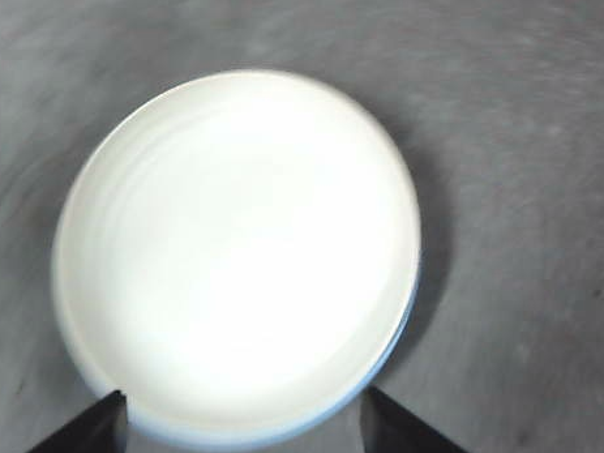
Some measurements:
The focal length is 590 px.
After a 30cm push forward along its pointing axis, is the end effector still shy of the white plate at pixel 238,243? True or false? false
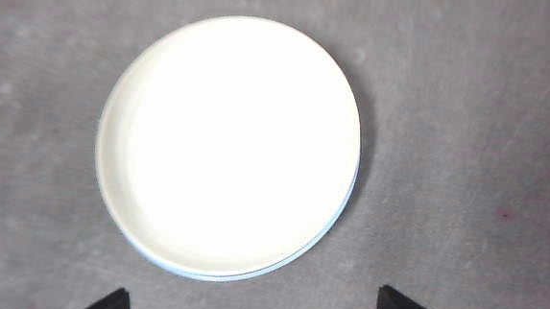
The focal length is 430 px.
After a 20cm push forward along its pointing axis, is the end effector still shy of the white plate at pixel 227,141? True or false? true
